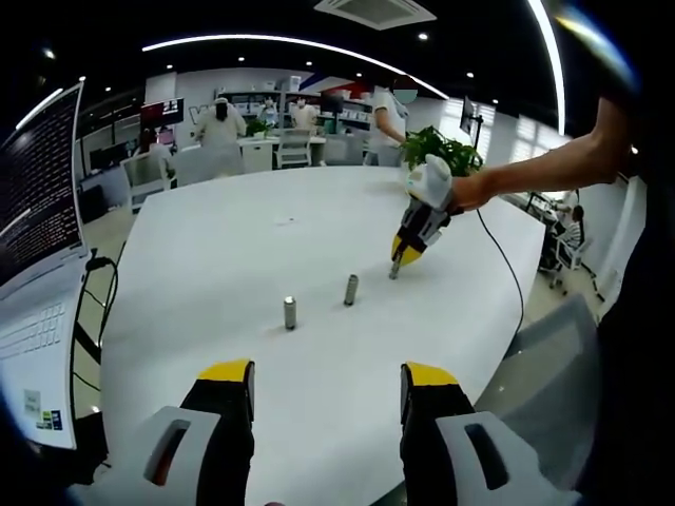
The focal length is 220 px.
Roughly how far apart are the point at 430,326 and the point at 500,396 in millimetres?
188

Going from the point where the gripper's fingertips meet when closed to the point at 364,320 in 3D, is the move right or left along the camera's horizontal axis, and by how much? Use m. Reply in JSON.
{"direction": "right", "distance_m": 0.045}

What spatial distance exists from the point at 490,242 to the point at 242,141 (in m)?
3.156

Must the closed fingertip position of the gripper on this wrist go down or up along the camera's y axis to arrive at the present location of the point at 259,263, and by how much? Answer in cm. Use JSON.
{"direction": "up", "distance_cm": 6.0}

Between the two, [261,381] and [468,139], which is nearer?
[261,381]

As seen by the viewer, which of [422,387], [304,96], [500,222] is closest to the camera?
[422,387]

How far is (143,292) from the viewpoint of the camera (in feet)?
1.028

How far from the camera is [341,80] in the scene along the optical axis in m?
4.610

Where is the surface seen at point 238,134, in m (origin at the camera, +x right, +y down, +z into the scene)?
(-1.085, -1.497, 2.106)

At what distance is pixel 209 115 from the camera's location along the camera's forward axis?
170.4 cm

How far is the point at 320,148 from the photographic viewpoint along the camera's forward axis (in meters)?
2.940

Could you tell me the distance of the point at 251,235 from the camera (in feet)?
1.686

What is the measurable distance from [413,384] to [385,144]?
169.2 cm

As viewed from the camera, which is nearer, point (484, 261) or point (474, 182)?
point (474, 182)

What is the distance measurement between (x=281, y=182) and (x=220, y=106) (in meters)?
1.768

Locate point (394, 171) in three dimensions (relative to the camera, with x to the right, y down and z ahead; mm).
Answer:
(429, -637, 1405)

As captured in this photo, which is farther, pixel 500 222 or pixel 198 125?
pixel 198 125

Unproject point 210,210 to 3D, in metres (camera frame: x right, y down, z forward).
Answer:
(-0.390, -0.170, 0.623)

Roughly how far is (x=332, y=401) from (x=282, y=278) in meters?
0.235

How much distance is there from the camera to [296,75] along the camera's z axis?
4.164 meters

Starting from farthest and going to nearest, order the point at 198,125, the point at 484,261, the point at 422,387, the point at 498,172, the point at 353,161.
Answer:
the point at 353,161
the point at 198,125
the point at 484,261
the point at 498,172
the point at 422,387

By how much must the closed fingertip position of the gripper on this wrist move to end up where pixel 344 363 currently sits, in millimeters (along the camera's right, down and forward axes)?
(12, 72, 157)

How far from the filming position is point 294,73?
4.094 meters

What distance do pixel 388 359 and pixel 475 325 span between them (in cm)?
19.4

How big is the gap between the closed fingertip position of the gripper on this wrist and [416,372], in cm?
4.4

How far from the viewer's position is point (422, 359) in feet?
0.923

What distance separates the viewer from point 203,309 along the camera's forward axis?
1.028 ft
